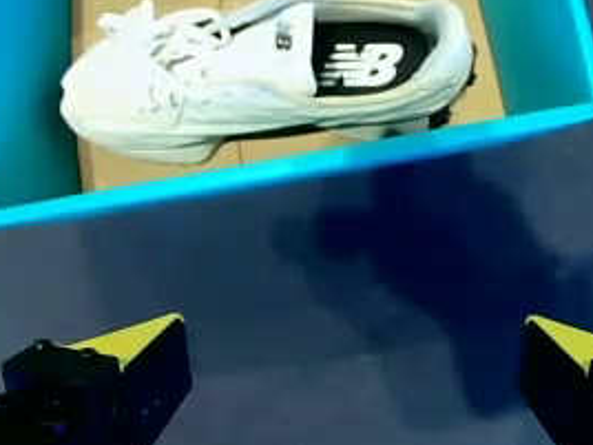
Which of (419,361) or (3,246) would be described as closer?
(419,361)

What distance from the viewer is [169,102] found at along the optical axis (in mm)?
272

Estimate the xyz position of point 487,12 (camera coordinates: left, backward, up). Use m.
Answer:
(-0.147, -0.312, 0.161)

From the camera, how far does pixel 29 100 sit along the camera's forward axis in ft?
0.994

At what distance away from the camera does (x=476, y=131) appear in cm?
20.4

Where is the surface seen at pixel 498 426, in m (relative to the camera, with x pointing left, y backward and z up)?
(-0.169, -0.355, -0.185)

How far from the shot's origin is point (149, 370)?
10.1 cm

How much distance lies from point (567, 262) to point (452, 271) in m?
0.101

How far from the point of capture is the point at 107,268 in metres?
0.378

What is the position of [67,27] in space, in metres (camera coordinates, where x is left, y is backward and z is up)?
(0.211, -0.356, 0.164)

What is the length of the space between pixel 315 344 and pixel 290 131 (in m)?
0.167

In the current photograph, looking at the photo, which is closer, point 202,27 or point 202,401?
point 202,27

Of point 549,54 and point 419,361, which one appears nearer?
point 549,54

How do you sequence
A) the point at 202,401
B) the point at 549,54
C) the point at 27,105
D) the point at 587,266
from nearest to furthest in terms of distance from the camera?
the point at 549,54
the point at 27,105
the point at 587,266
the point at 202,401

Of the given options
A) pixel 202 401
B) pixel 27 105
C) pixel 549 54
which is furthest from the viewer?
pixel 202 401

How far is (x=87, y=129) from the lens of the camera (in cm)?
30.7

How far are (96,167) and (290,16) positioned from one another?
22.2 cm

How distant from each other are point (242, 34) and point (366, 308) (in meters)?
0.222

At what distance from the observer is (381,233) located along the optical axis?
351 millimetres

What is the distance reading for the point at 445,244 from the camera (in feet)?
1.138

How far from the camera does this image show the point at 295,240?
0.358 m

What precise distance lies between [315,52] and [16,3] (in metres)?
0.235
